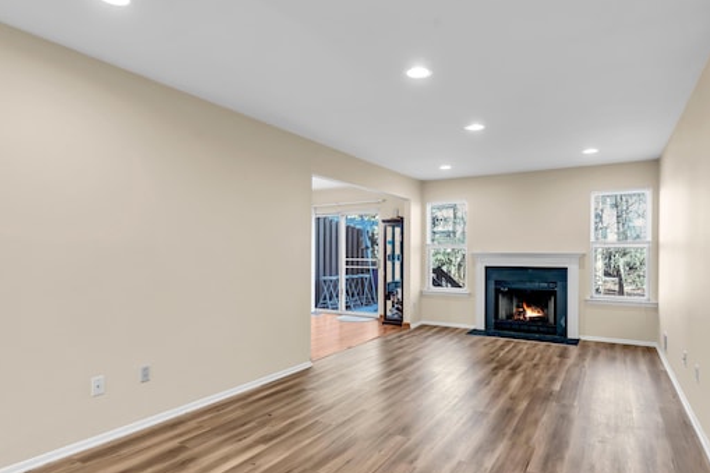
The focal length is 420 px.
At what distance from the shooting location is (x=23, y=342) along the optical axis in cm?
254

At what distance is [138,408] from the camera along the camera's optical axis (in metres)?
3.06

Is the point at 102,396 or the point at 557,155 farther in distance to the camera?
the point at 557,155

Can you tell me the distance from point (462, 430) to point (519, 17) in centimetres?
267

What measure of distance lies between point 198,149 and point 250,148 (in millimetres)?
566

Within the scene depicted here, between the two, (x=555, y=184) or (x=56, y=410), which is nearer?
(x=56, y=410)

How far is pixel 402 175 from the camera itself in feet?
22.1

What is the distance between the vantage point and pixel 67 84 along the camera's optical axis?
9.12 feet

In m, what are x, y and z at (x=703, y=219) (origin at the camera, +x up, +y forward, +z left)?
(0.11, 2.66, -2.33)

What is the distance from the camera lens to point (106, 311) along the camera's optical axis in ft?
9.56

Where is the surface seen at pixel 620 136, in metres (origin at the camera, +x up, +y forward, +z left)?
(1.07, 4.34, -2.84)

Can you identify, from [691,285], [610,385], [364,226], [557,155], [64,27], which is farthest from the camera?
[364,226]

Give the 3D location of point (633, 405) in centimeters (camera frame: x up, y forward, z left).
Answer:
(-142, 332, -235)

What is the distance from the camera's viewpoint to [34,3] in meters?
2.32

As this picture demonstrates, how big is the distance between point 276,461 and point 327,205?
645 centimetres

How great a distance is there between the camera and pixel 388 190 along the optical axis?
6.35 metres

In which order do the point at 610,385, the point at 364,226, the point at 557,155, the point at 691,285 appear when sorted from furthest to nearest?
the point at 364,226 > the point at 557,155 > the point at 610,385 > the point at 691,285

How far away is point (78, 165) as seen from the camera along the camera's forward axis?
9.21ft

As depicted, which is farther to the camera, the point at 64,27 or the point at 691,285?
the point at 691,285

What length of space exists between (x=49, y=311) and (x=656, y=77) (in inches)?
171

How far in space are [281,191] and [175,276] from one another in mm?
1423

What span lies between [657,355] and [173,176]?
5.67 metres

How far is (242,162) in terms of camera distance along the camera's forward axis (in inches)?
155
